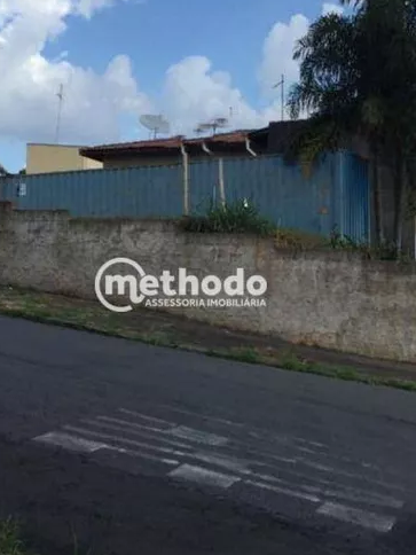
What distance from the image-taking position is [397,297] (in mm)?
18623

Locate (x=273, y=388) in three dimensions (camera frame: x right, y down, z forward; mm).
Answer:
(806, 1372, 11927)

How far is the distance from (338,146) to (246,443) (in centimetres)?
1335

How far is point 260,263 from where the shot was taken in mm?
18630

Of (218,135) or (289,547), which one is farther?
(218,135)

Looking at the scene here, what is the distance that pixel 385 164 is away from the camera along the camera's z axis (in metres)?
22.0

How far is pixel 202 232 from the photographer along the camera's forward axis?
18996 millimetres

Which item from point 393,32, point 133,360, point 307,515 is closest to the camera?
point 307,515

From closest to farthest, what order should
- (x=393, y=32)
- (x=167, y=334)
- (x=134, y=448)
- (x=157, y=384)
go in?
(x=134, y=448) → (x=157, y=384) → (x=167, y=334) → (x=393, y=32)

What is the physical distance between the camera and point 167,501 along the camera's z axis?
6.23m

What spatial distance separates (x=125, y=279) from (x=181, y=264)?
127 cm

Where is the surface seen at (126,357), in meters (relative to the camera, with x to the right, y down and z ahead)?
(-1.12, 1.09, 13.01)

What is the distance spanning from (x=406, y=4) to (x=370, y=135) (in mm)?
3000

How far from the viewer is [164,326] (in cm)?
1762

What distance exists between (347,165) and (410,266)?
3.25 m

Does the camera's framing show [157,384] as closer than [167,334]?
Yes

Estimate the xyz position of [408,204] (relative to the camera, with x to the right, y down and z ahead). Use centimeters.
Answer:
(456, -167, 2198)

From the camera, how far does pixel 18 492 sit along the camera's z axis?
234 inches

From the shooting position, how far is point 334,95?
68.9ft

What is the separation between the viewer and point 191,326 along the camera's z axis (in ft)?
60.0

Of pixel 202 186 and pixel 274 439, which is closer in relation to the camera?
pixel 274 439

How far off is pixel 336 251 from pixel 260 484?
12.0 meters

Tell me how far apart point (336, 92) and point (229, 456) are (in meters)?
14.7
